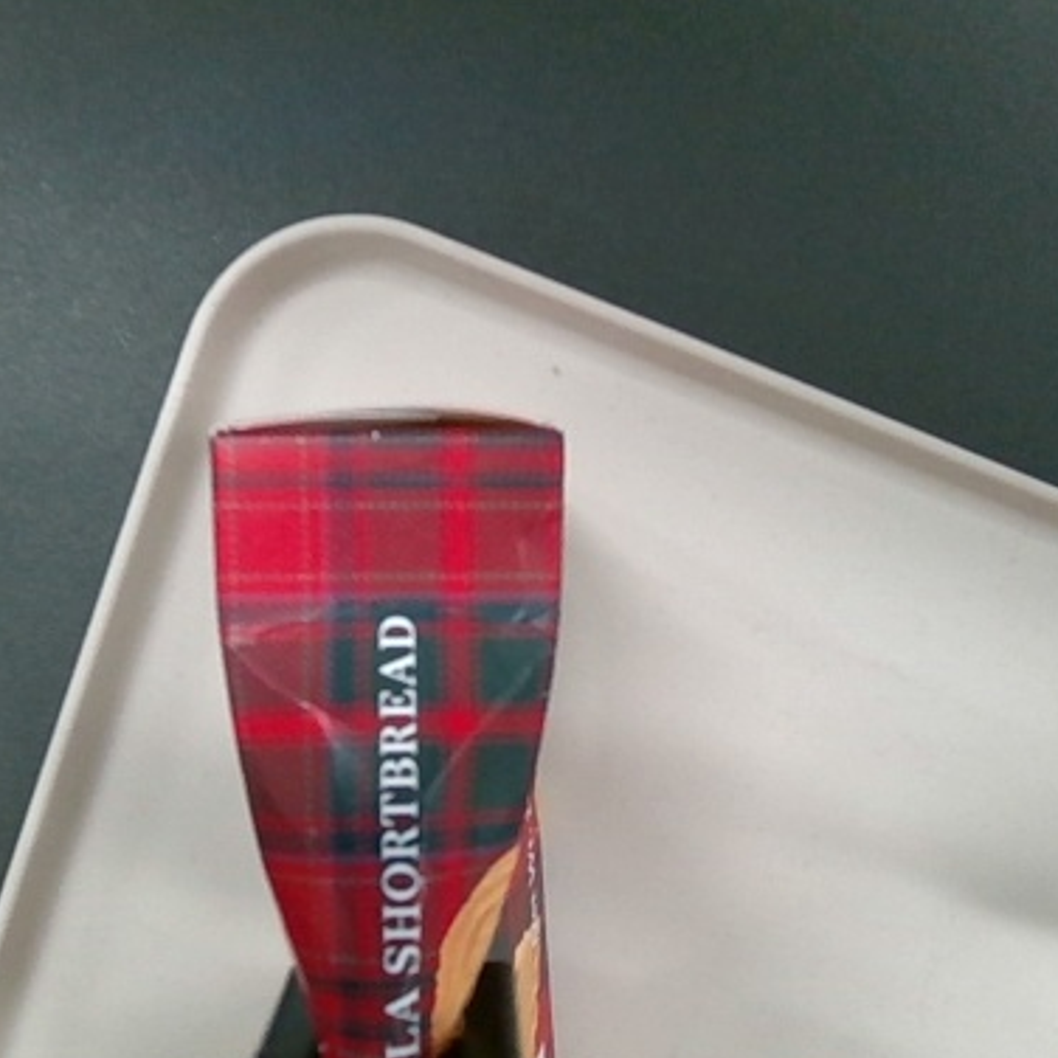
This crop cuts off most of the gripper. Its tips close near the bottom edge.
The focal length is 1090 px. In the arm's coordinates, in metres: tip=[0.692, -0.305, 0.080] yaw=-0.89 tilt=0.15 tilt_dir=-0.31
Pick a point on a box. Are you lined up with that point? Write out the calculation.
Box: at (398, 786)
Spot straight below the gripper: (391, 1008)
Gap right in the picture ≈ -0.002 m
Gap up in the picture ≈ 0.044 m
Picture right, in the arm's axes = (cos(yaw), sin(yaw)) = (cos(-0.89), sin(-0.89)) = (0.629, -0.777)
Picture up, in the arm's axes = (-sin(yaw), cos(yaw)) = (0.777, 0.629)
Move = gap right * picture right + gap up * picture up = -0.002 * (0.629, -0.777) + 0.044 * (0.777, 0.629) = (0.033, 0.029) m
New position = tip + move = (0.692, -0.305) + (0.033, 0.029) = (0.725, -0.276) m
Length of the move = sqrt(0.033^2 + 0.029^2) = 0.044 m
Lined up (within 0.02 m)? 0.044 >= 0.02, so no
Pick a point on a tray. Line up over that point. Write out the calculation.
Tray: at (915, 786)
Spot straight below the gripper: (391, 1008)
Gap right in the picture ≈ 0.119 m
Gap up in the picture ≈ 0.018 m
Picture right, in the arm's axes = (cos(yaw), sin(yaw)) = (cos(-0.89), sin(-0.89)) = (0.629, -0.777)
Picture up, in the arm's axes = (-sin(yaw), cos(yaw)) = (0.777, 0.629)
Move = gap right * picture right + gap up * picture up = 0.119 * (0.629, -0.777) + 0.018 * (0.777, 0.629) = (0.089, -0.081) m
New position = tip + move = (0.692, -0.305) + (0.089, -0.081) = (0.781, -0.386) m
Length of the move = sqrt(0.089^2 + (-0.081)^2) = 0.120 m
Lined up already (within 0.02 m)? 0.120 >= 0.02, so no
